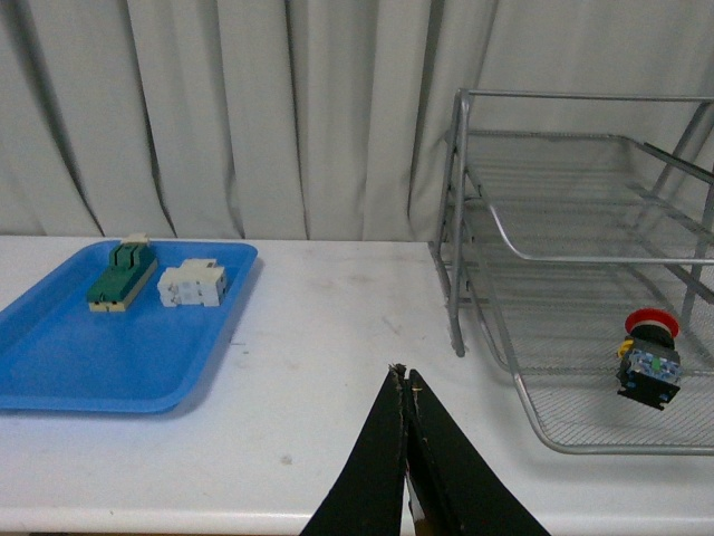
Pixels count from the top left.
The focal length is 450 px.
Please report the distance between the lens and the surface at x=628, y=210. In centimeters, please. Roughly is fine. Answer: Estimated at 64 cm.
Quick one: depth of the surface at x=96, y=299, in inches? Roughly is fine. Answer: 21 in, roughly.
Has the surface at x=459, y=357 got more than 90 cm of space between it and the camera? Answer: No
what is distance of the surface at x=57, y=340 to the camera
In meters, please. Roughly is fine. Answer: Its depth is about 0.51 m.
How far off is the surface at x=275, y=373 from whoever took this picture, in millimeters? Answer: That's 472 mm.
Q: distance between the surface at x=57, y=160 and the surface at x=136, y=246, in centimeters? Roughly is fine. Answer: The distance is about 19 cm.
